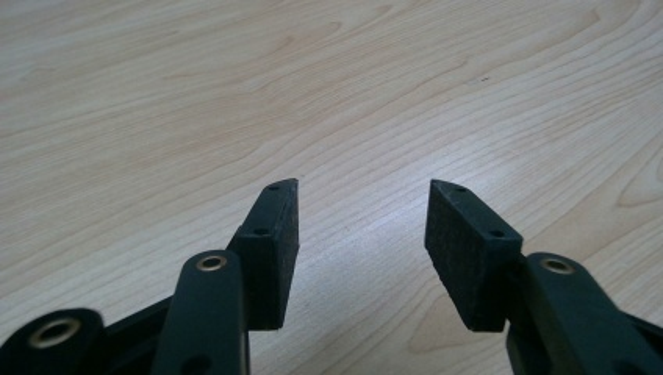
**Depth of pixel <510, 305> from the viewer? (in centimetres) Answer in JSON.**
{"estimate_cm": 7.3}

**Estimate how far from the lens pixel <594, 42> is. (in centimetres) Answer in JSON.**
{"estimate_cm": 24.8}

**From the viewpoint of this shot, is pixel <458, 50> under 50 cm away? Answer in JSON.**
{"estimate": true}

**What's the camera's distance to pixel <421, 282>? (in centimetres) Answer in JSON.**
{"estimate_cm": 14.9}

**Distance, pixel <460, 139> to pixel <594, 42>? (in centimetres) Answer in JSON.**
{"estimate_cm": 15.2}

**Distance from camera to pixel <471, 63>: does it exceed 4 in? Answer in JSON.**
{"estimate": true}

